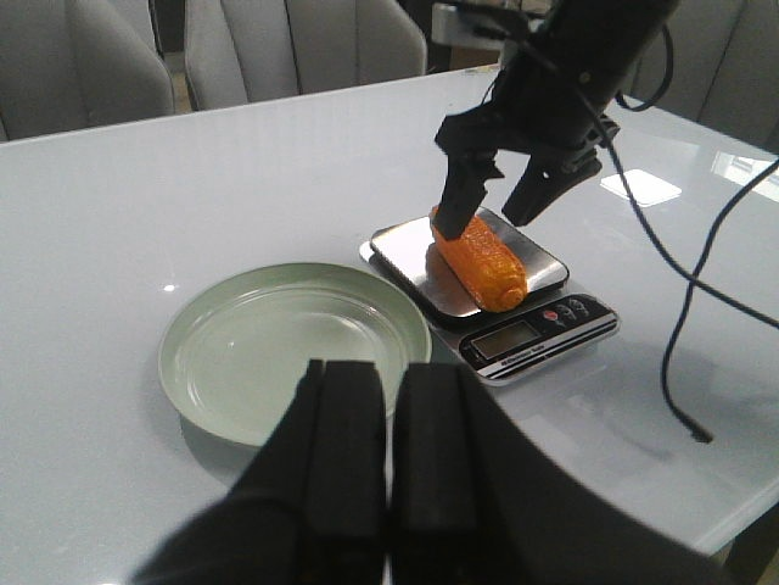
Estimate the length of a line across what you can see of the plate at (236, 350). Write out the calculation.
Actual size ≈ 19.5 cm
Edges: (160, 380), (422, 318)
Size in pixels = √((422 − 160)² + (380 − 318)²) = 269 px
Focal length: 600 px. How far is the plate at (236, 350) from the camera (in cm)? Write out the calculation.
Depth = focal length × actual size / size in pixels = 600 × 19.5 / 269 = 43.5 cm
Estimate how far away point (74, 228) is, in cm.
60.9
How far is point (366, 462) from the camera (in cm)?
8.3
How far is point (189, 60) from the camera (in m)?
1.027
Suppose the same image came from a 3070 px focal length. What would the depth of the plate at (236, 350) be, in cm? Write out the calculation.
Depth = focal length × actual size / size in pixels = 3070 × 19.5 / 269 = 222.5 cm
